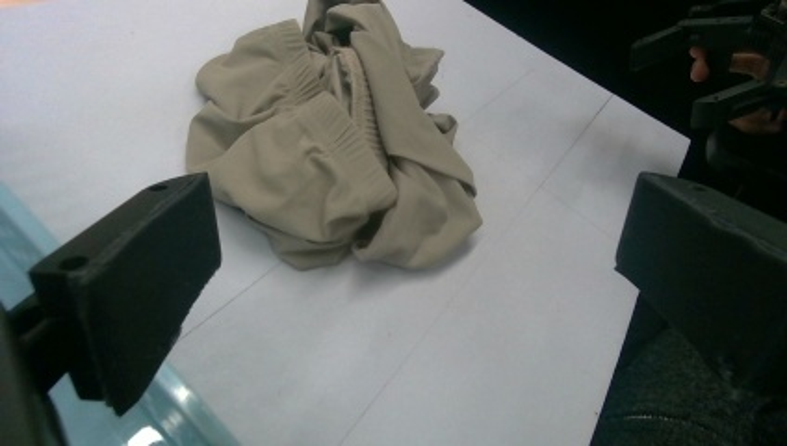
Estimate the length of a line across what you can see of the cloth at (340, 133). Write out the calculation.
Physical span: about 19.6 cm
Edge pixels: (189, 136), (453, 132)
Apparent span = sqrt((453 - 189)^2 + (136 - 132)^2) = 264 px
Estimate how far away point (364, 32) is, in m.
0.267
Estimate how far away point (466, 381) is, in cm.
22.7
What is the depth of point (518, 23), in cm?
64.6
